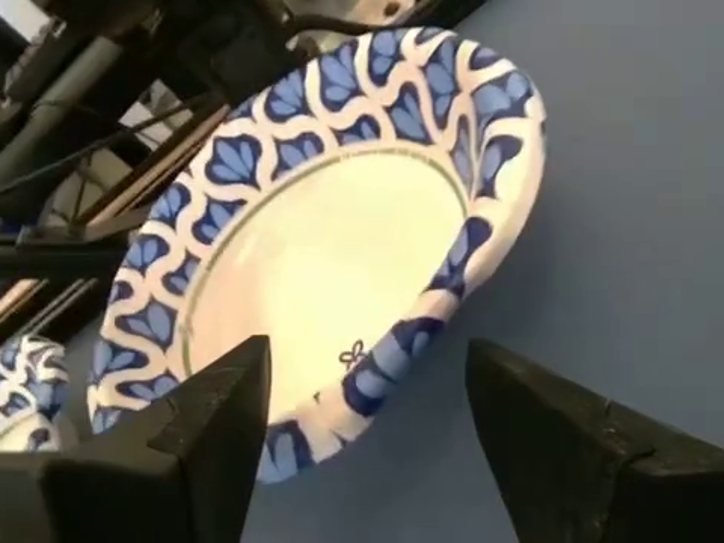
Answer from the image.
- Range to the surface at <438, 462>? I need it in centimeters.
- Approx. 14.4 cm
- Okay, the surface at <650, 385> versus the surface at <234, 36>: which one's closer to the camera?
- The surface at <650, 385>
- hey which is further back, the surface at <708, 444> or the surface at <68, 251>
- The surface at <68, 251>
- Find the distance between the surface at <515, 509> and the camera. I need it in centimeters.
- Approx. 8.7 cm
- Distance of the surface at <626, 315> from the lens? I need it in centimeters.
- Approx. 13.8 cm
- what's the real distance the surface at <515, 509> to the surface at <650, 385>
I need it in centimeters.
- Approx. 6.0 cm
